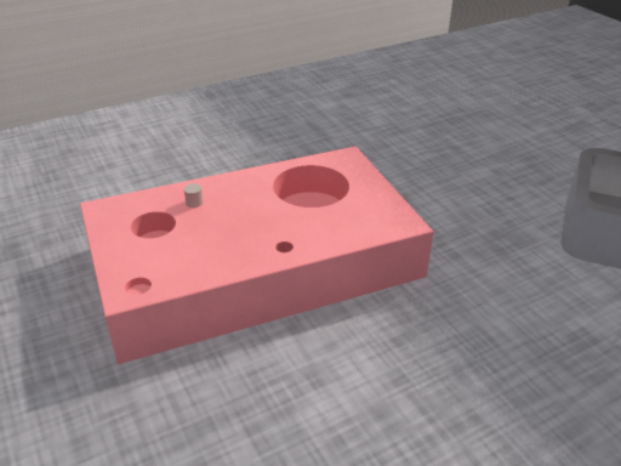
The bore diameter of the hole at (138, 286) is 14 mm.
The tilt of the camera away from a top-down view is 52°.
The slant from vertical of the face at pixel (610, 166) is 0°.
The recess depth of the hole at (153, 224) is 15 mm.
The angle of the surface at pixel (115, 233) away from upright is 90°.
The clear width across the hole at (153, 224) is 26 mm.
